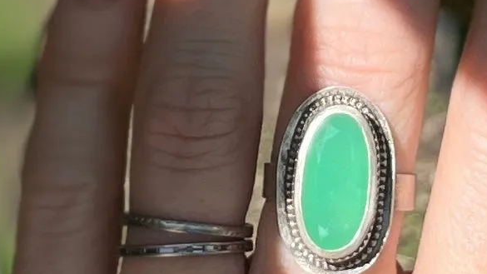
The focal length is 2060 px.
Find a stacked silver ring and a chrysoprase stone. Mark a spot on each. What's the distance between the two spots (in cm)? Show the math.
Stacked silver ring: pixel (190, 246), depth ≈ 27.3 cm
Chrysoprase stone: pixel (335, 181), depth ≈ 26.7 cm
Difference across the image ≈ 2.1 cm
Depth difference = 27.3 - 26.7 = 0.6 cm
Total distance = √(difference across the image² + depth difference²) = √(2.1² + 0.6²) = 2.2 cm
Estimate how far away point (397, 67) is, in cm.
27.2
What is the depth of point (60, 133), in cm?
28.3
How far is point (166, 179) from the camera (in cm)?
27.3
